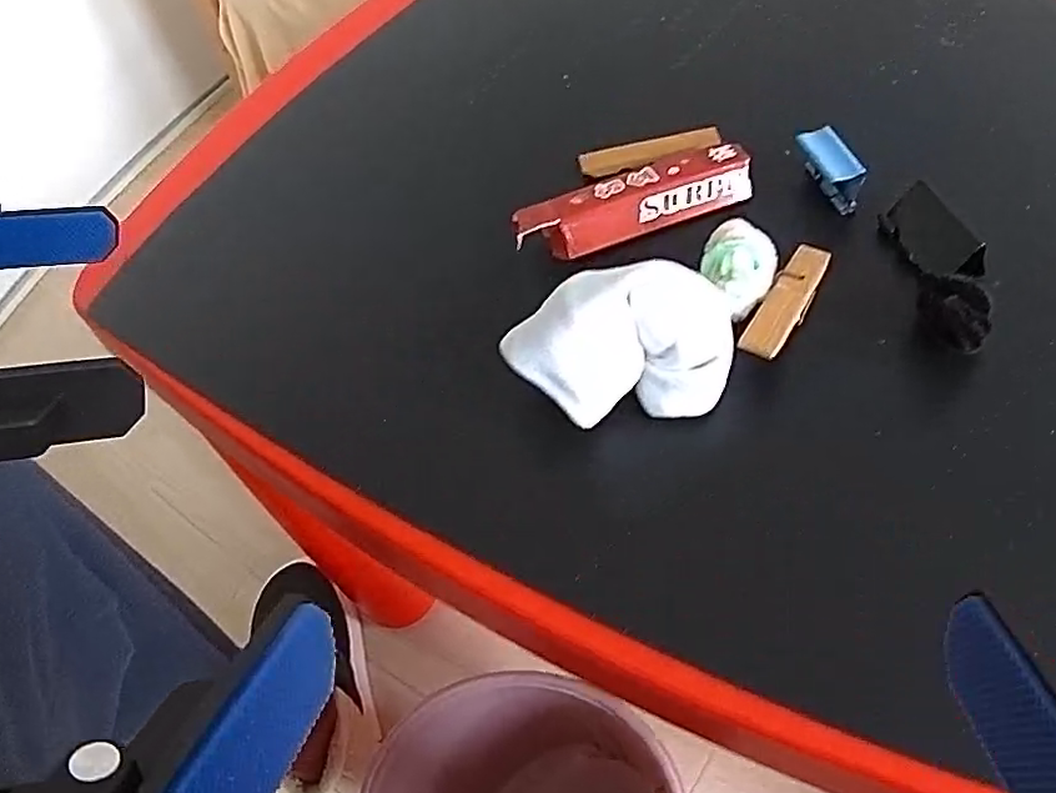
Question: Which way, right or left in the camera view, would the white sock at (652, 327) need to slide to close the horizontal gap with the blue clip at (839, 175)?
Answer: right

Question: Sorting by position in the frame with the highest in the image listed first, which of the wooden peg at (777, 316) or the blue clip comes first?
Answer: the blue clip

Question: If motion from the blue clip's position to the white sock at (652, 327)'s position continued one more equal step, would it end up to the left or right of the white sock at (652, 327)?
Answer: left

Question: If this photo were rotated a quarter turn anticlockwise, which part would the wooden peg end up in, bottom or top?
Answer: top

